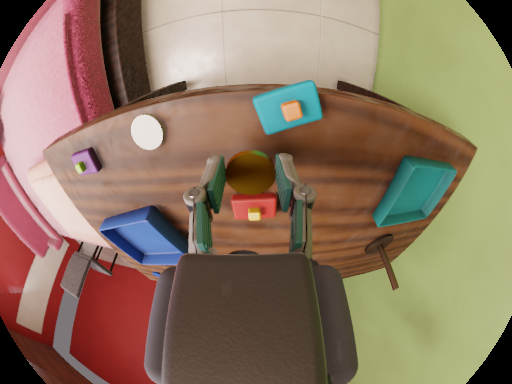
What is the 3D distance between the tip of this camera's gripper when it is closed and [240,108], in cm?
7.1

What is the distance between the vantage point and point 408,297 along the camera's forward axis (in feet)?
1.594

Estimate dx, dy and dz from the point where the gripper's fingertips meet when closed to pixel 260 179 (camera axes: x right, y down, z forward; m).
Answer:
(0.008, 0.002, 0.013)

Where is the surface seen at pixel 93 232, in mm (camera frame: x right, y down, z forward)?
(-951, 237, 661)

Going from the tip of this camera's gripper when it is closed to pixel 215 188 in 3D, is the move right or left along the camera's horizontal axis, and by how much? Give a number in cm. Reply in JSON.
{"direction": "left", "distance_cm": 2.2}

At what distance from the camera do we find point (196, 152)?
185 mm

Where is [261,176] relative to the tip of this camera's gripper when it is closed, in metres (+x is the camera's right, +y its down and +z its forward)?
(0.009, 0.000, 0.011)

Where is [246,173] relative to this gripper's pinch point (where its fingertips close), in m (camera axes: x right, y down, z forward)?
(-0.004, -0.002, 0.008)

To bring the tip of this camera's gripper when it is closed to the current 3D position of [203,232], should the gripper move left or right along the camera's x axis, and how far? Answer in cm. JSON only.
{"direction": "left", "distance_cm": 2.2}

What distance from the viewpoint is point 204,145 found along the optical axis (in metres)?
0.179

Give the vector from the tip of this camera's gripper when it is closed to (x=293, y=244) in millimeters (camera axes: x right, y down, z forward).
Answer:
(23, 39, -56)

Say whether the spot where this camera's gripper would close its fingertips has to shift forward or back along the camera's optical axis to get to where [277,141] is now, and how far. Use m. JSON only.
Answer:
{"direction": "forward", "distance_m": 0.043}

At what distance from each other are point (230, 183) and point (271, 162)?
0.135 ft

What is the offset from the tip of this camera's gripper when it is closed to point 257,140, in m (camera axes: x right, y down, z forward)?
(0.006, -0.042, 0.042)

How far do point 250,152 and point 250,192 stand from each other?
0.134 feet

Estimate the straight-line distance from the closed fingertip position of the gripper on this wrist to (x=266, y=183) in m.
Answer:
0.022

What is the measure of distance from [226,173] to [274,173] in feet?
0.134

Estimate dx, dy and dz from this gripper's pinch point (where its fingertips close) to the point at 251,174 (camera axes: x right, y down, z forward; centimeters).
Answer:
(0.1, -0.2, 0.9)

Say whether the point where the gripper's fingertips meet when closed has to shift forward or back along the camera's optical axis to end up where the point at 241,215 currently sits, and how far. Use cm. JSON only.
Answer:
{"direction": "forward", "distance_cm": 10.2}

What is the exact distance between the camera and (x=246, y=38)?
0.611 metres
